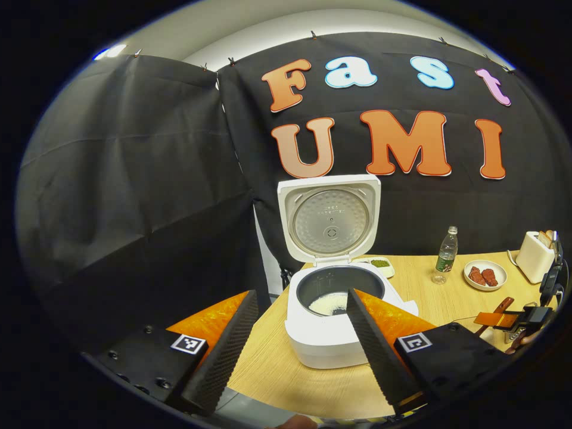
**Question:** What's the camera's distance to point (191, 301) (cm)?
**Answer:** 64.2 centimetres.

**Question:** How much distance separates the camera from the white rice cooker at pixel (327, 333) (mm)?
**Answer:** 236 millimetres.

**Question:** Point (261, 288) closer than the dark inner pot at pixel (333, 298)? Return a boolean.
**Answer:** False

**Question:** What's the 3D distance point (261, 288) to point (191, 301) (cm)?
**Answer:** 65.6 centimetres.

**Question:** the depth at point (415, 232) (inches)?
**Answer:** 25.9 inches.

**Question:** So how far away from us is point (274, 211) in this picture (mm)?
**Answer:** 1114 millimetres.

